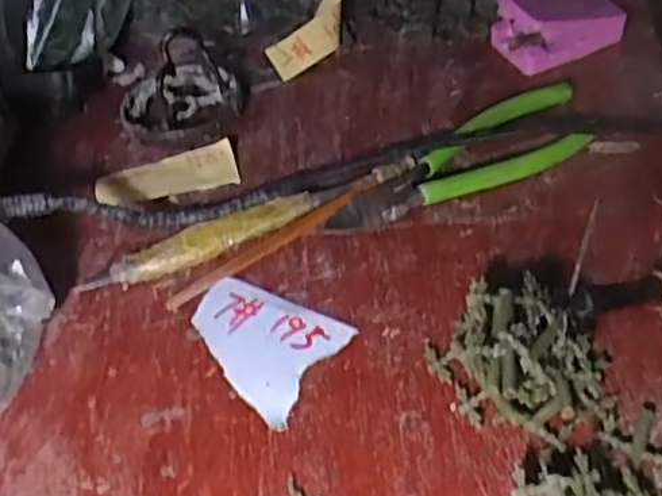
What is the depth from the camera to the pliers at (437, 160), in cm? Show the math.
Edges: (352, 230), (573, 133)
Physical size across the view ≈ 12.3 cm
Size in pixels = √((573 − 352)² + (230 − 133)²) = 241 px
Focal length ≈ 760 px
Depth = focal length × physical size ÷ size in pixels = 760 × 12.3 ÷ 241 = 38.8 cm
